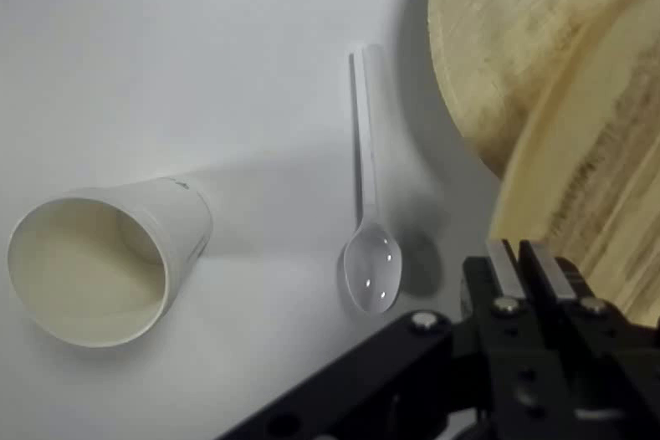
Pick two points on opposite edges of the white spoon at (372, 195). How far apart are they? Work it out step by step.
Real size ≈ 16.7 cm
Opposite edges: (372, 45), (372, 313)
Size in the image = 313 - 45 = 268 px
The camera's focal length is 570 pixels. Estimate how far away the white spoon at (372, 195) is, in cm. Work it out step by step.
Distance from the camera = focal length · real size / size in the image = 570 · 16.7 / 268 = 35.5 cm
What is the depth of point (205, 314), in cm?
38.8
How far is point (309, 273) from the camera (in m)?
0.380
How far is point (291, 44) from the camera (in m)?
0.343
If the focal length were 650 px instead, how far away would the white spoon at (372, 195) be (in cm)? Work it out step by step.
Distance from the camera = focal length · real size / size in the image = 650 · 16.7 / 268 = 40.5 cm
